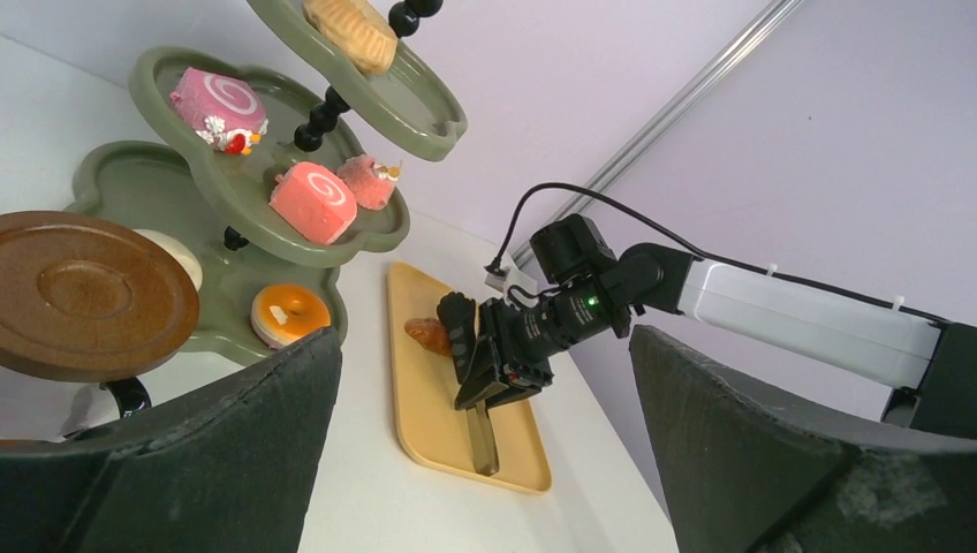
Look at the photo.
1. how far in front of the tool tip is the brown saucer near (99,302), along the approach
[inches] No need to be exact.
3 in
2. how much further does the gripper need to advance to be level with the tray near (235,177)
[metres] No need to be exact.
0.20 m
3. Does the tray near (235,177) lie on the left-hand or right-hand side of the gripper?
left
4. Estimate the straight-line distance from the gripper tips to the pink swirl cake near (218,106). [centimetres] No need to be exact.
30 cm
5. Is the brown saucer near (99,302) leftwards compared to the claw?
yes
